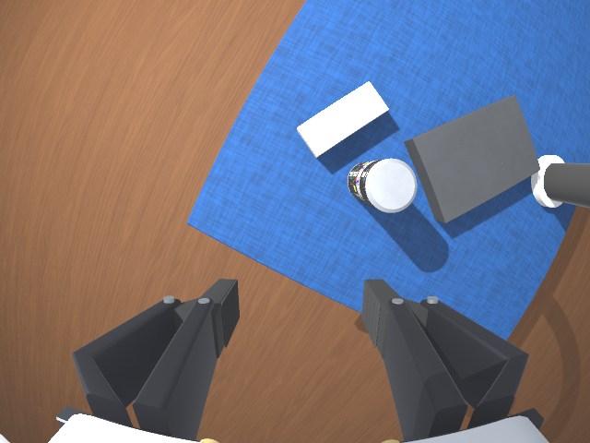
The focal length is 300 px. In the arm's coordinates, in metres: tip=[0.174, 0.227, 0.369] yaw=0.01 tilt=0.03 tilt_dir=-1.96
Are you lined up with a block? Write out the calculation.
Block: at (342, 119)
Going straight down, the gripper lands at: (303, 217)
Gap right in the image ≈ 0.049 m
Gap up in the image ≈ 0.131 m
Image right, in the arm's axes = (cos(yaw), sin(yaw)) = (cos(0.01), sin(0.01)) = (1.000, 0.010)
Image up, in the arm's axes = (-sin(yaw), cos(yaw)) = (-0.010, 1.000)
Move = gap right · image right + gap up · image up = 0.049 · (1.000, 0.010) + 0.131 · (-0.010, 1.000) = (0.048, 0.131) m
Target = tip + move = (0.174, 0.227) + (0.048, 0.131) = (0.222, 0.358) m
Distance to move = √(0.048² + 0.131²) = 0.140 m
Lined up (within 0.02 m)? 0.140 ≥ 0.02, so no
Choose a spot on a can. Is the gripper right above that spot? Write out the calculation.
Can: at (383, 184)
Going straight down, the gripper lands at: (303, 217)
Gap right in the image ≈ 0.078 m
Gap up in the image ≈ 0.052 m
Image right, in the arm's axes = (cos(yaw), sin(yaw)) = (cos(0.01), sin(0.01)) = (1.000, 0.010)
Image up, in the arm's axes = (-sin(yaw), cos(yaw)) = (-0.010, 1.000)
Move = gap right · image right + gap up · image up = 0.078 · (1.000, 0.010) + 0.052 · (-0.010, 1.000) = (0.077, 0.053) m
Target = tip + move = (0.174, 0.227) + (0.077, 0.053) = (0.251, 0.280) m
Distance to move = √(0.077² + 0.053²) = 0.093 m
Lined up (within 0.02 m)? 0.093 ≥ 0.02, so no
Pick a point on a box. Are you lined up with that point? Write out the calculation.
Box: at (473, 158)
Going straight down, the gripper lands at: (303, 217)
Gap right in the image ≈ 0.234 m
Gap up in the image ≈ 0.090 m
Image right, in the arm's axes = (cos(yaw), sin(yaw)) = (cos(0.01), sin(0.01)) = (1.000, 0.010)
Image up, in the arm's axes = (-sin(yaw), cos(yaw)) = (-0.010, 1.000)
Move = gap right · image right + gap up · image up = 0.234 · (1.000, 0.010) + 0.090 · (-0.010, 1.000) = (0.233, 0.092) m
Target = tip + move = (0.174, 0.227) + (0.233, 0.092) = (0.407, 0.319) m
Distance to move = √(0.233² + 0.092²) = 0.251 m
Lined up (within 0.02 m)? 0.251 ≥ 0.02, so no
